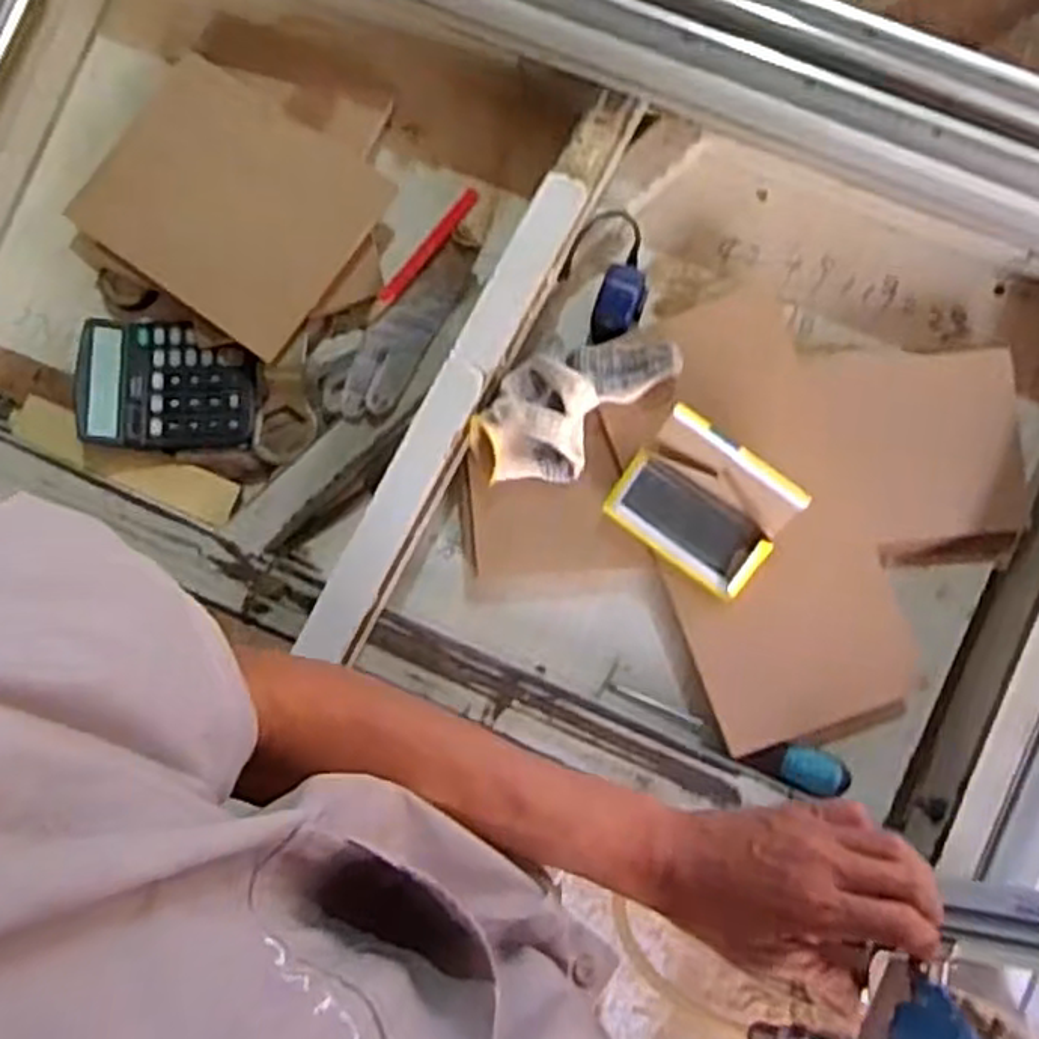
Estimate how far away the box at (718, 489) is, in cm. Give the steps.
Edge pixels: (636, 455), (772, 552)
Actual size parallel to the image plane ≈ 13.4 cm
Size in pixels = √((772 - 636)² + (552 - 455)²) = 167 px
Focal length ≈ 950 px
Distance = focal length · actual size / size in pixels = 950 · 13.4 / 167 = 76.2 cm
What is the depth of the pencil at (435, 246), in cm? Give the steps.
Edge pixels: (477, 190), (381, 304)
Actual size parallel to the image plane ≈ 12.9 cm
Size in pixels = √((477 - 381)² + (304 - 190)²) = 149 px
Distance = focal length · actual size / size in pixels = 950 · 12.9 / 149 = 82.2 cm
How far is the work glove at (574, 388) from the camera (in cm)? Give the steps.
Edge pixels: (634, 334), (490, 483)
Actual size parallel to the image plane ≈ 17.1 cm
Size in pixels = √((634 - 490)² + (483 - 334)²) = 207 px
Distance = focal length · actual size / size in pixels = 950 · 17.1 / 207 = 78.5 cm
